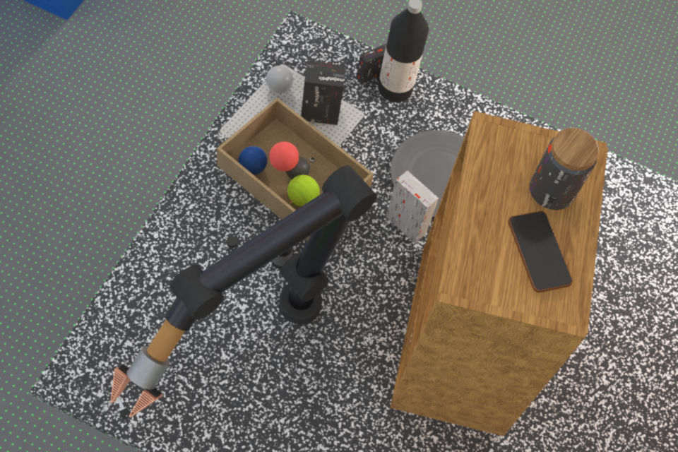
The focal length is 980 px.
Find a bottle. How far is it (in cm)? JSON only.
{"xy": [403, 53], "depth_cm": 225.8}
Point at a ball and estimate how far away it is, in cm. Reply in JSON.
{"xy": [284, 156], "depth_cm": 218.6}
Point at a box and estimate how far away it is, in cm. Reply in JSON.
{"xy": [371, 64], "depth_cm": 238.7}
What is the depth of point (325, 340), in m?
2.106
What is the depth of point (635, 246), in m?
2.290
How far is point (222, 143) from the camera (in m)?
2.230
